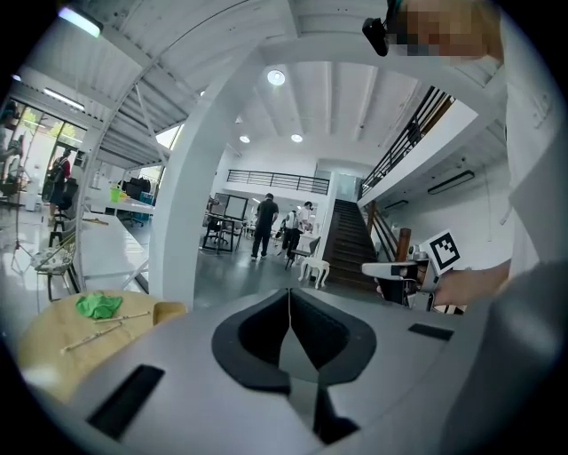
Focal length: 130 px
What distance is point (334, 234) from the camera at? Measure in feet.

approximately 7.7 ft

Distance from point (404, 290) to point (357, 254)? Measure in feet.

approximately 10.6 ft

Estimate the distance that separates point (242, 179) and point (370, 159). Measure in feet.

approximately 24.2 ft

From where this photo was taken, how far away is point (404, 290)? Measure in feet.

approximately 0.7 ft

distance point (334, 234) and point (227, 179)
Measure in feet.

approximately 25.7 ft

